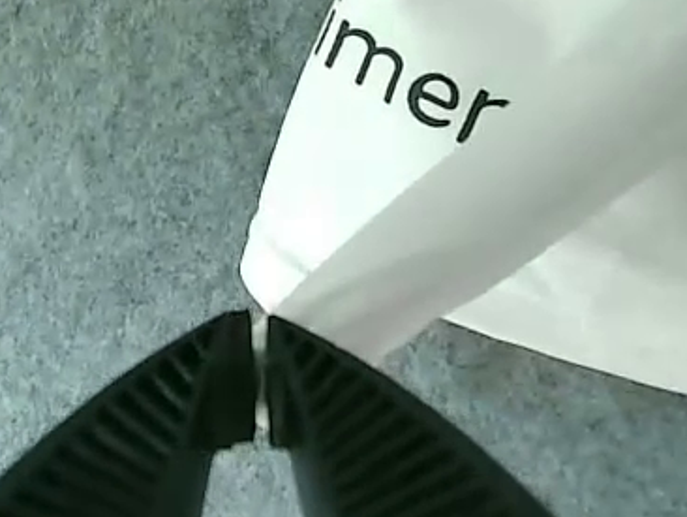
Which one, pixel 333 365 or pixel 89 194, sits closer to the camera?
pixel 333 365

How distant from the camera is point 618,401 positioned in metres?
0.202

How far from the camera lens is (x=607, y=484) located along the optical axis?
8.03 inches

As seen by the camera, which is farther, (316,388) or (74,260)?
(74,260)

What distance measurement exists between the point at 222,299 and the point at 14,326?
9.3cm

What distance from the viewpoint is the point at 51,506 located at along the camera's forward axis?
0.091 metres

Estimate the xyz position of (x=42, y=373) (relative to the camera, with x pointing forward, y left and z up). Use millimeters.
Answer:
(294, 105, -40)

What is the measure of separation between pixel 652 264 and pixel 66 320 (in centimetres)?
18.8

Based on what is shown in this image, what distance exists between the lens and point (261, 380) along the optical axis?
0.414ft

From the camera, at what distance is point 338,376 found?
0.116 meters

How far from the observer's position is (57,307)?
288 mm

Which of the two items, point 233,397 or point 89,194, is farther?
point 89,194

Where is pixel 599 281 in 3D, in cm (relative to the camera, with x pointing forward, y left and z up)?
(19.9, -5.9, -0.5)

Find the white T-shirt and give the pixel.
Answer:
(588, 59)

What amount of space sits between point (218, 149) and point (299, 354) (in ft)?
0.461

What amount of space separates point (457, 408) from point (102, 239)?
0.129 m

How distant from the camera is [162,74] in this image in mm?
258

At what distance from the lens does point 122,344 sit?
0.275 metres
